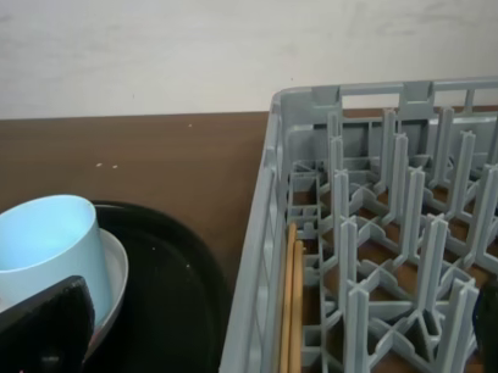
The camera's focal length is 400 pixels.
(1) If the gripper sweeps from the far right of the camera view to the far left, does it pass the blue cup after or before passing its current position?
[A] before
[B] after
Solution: [B]
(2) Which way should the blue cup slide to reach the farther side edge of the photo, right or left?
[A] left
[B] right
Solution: [B]
